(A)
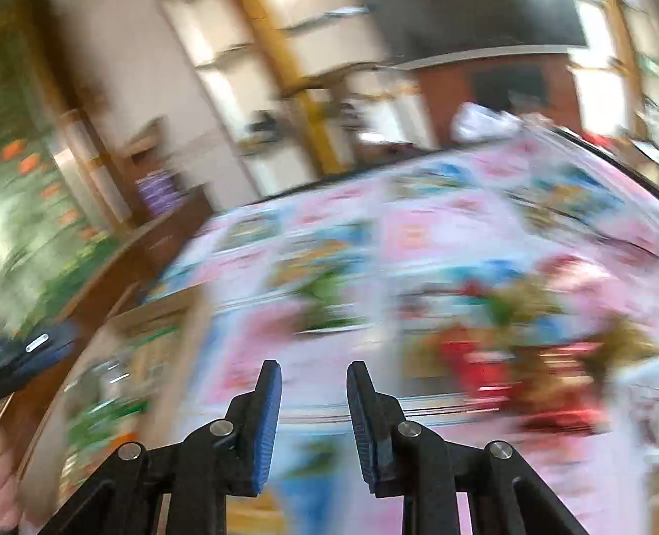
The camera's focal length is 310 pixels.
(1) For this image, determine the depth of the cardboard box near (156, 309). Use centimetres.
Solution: 34.4 cm
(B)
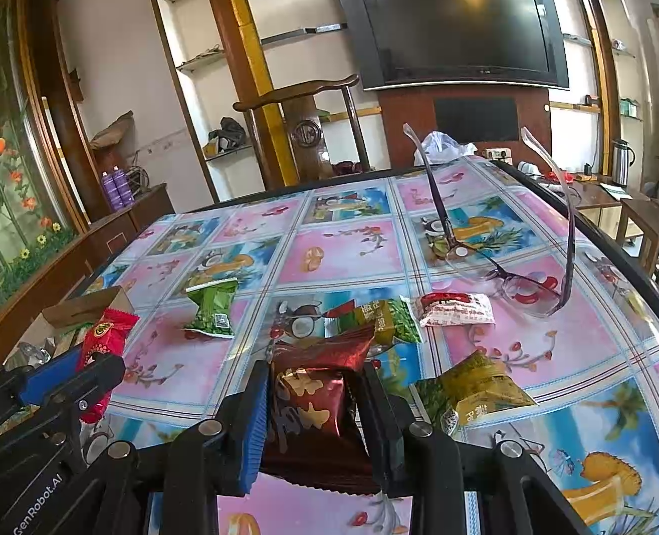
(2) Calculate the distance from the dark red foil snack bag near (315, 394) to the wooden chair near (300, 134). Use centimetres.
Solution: 108.9 cm
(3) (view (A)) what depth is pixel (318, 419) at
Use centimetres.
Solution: 18.2 cm
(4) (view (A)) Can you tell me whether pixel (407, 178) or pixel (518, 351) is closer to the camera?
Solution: Pixel (518, 351)
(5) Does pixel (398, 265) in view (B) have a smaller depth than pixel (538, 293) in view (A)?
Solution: No
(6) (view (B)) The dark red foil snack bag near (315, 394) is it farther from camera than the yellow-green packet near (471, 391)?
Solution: No
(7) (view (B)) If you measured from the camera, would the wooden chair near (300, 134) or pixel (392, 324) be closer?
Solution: Pixel (392, 324)
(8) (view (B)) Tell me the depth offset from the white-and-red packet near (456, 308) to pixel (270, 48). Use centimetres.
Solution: 102.5 cm
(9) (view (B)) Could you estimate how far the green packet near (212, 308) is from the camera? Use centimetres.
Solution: 25.8 cm
